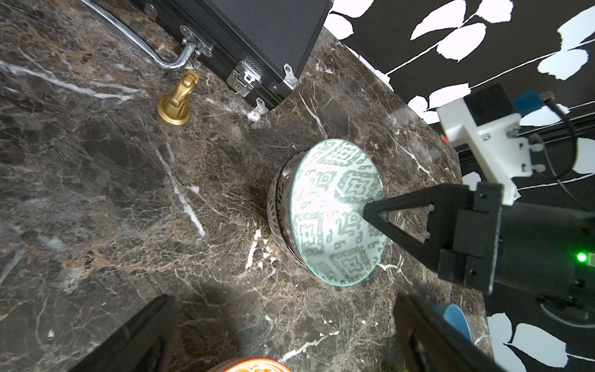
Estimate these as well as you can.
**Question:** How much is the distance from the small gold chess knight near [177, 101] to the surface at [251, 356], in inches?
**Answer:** ~8.8 in

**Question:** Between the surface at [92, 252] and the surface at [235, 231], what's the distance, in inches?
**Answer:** Approximately 4.3 in.

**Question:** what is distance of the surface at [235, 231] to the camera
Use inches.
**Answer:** Maybe 9.0 in.

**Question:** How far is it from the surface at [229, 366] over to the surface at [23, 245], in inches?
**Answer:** Approximately 5.9 in.

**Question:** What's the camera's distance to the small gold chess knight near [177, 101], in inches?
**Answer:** 6.9 in.

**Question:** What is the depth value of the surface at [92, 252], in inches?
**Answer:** Depth: 6.2 in.

